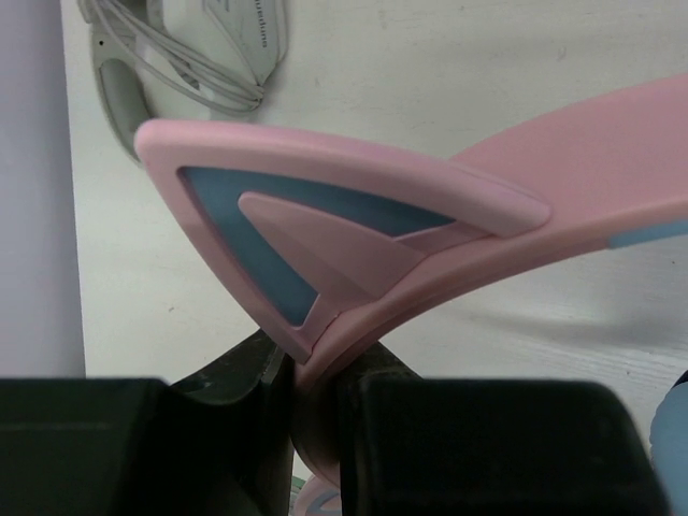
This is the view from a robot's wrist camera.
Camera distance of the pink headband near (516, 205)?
Approximately 6.1 cm.
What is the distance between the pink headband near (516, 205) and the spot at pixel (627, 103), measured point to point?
Approximately 2.5 cm.
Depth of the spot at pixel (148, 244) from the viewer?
Approximately 43.6 cm.
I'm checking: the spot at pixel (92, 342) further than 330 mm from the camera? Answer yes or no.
Yes.
